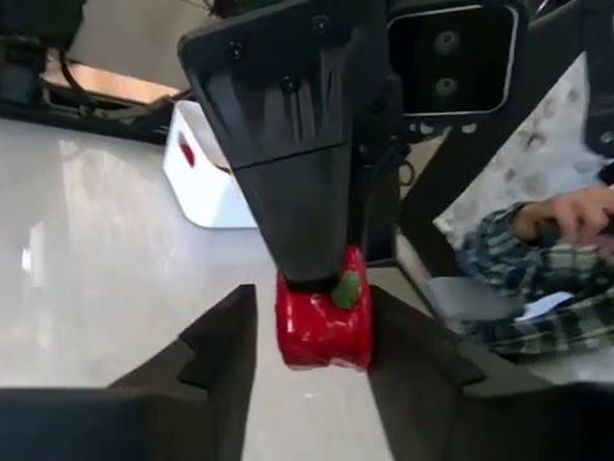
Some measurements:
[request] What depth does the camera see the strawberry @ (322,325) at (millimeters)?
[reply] 92 mm
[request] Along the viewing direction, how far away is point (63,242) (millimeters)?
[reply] 347 mm
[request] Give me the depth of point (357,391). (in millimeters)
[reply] 400 mm
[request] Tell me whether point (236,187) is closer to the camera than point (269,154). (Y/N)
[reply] N
